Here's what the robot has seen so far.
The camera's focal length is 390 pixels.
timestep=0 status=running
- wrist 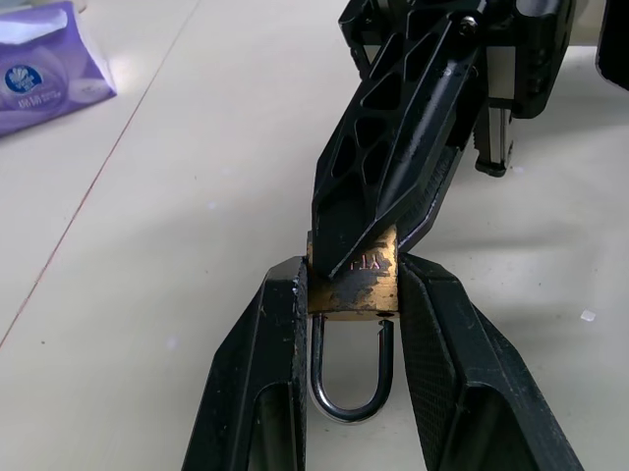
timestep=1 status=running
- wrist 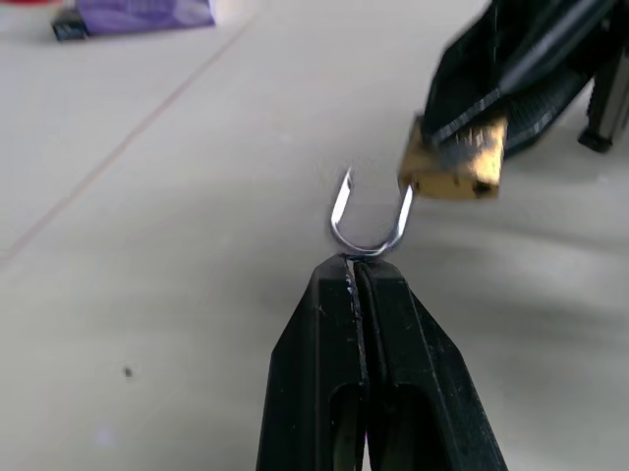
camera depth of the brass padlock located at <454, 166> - 0.093 meters
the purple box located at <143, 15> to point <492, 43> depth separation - 0.275 meters
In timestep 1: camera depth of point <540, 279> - 0.167 meters
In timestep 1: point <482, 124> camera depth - 0.096 meters
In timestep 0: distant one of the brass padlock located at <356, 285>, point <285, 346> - The brass padlock located at <356, 285>
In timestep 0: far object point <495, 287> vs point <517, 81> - Point <495, 287>
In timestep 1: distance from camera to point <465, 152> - 0.094 meters
